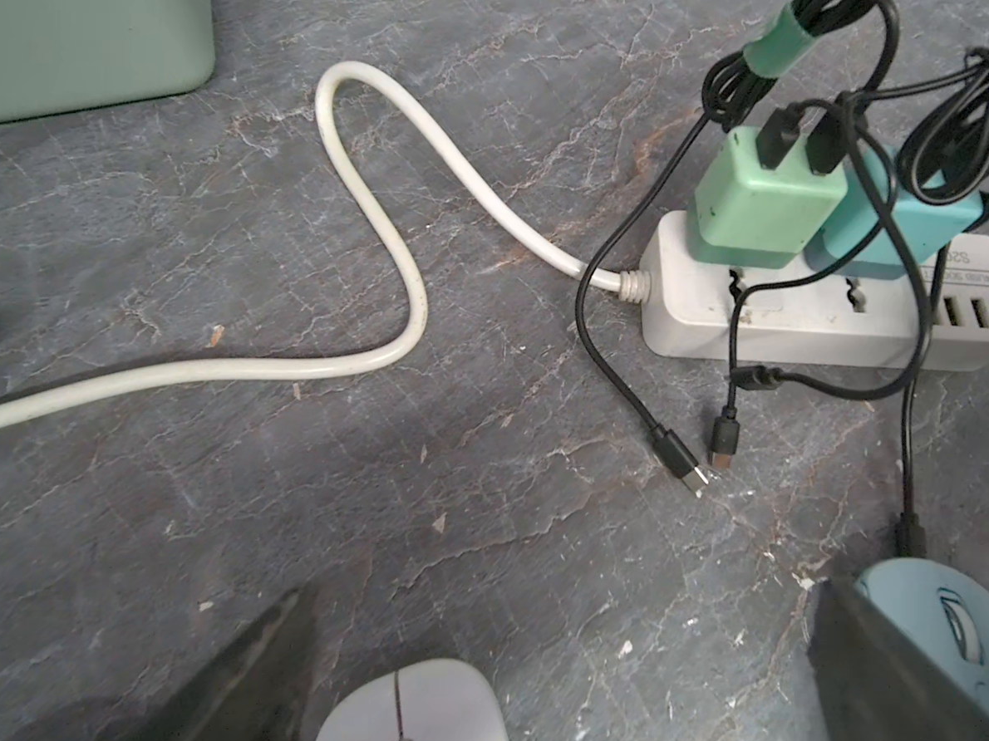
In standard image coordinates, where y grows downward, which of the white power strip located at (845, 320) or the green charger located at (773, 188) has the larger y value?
the white power strip
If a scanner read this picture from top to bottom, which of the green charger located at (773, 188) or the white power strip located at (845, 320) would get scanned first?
the green charger
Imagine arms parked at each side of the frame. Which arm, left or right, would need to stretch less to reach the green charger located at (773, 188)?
right
